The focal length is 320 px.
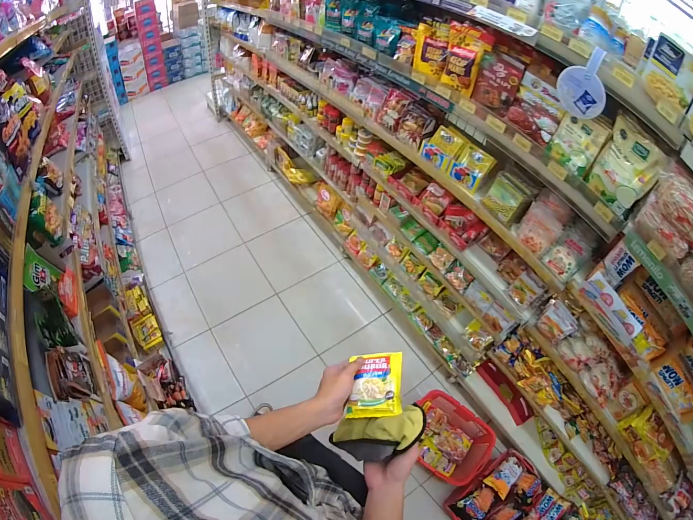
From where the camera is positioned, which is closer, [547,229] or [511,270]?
[547,229]

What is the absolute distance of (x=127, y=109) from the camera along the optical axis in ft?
6.668

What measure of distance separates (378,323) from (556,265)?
927mm

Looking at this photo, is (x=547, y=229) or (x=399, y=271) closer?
(x=547, y=229)

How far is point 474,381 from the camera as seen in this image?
3.991 feet

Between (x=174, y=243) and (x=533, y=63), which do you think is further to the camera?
(x=174, y=243)

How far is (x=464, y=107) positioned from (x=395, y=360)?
0.640 metres

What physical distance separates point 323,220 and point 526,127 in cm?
115.8

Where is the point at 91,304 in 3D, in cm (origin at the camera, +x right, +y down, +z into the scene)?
(-83.6, 15.8, 80.7)

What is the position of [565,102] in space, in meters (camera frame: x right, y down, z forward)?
(0.465, -0.324, 0.501)

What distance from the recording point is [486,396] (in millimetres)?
1176

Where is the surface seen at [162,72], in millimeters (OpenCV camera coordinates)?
(-1710, -1727, 2255)

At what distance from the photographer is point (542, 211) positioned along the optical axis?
0.691 m

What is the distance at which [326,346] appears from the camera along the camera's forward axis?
4.619 feet

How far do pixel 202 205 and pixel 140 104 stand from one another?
1.452 m

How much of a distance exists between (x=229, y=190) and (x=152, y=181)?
56.2 cm

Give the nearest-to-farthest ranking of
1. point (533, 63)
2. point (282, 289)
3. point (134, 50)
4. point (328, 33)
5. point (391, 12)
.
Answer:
point (533, 63) → point (391, 12) → point (328, 33) → point (282, 289) → point (134, 50)

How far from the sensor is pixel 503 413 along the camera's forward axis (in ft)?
3.719

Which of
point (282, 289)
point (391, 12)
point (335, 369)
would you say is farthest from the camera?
point (282, 289)

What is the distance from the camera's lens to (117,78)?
1961 millimetres

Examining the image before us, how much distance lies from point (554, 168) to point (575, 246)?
0.745 ft

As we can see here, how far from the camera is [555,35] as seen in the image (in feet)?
1.410

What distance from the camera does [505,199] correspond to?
0.784 m
